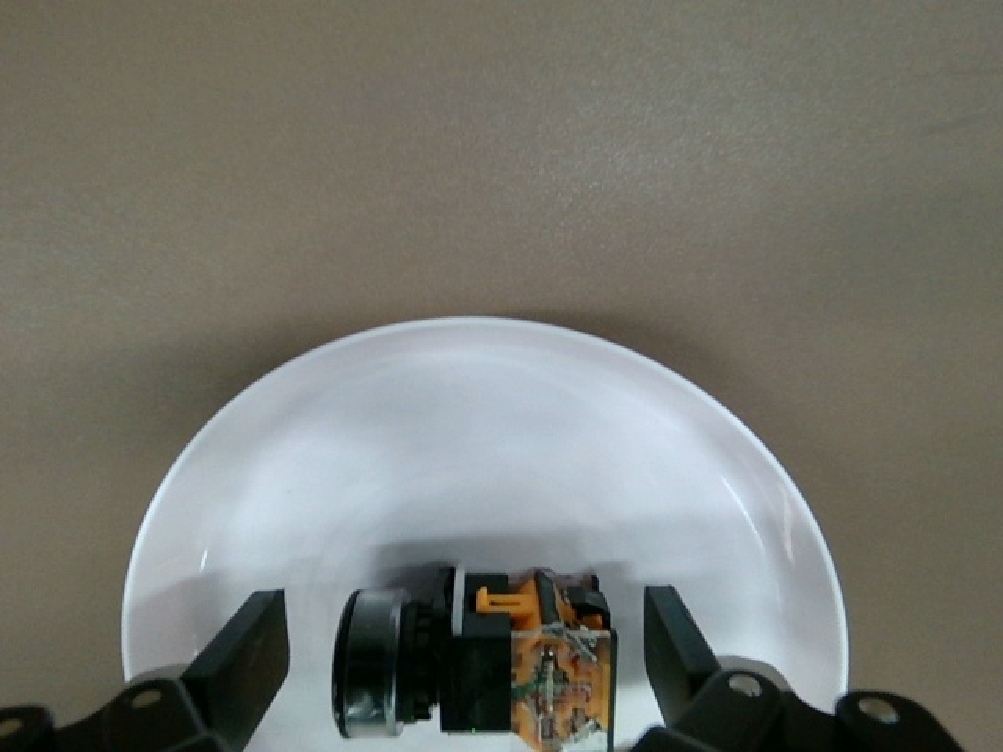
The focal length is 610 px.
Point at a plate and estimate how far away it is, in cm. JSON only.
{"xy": [492, 445], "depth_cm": 15.9}
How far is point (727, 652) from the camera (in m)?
0.166
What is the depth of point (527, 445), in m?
0.159
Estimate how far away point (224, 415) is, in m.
0.146
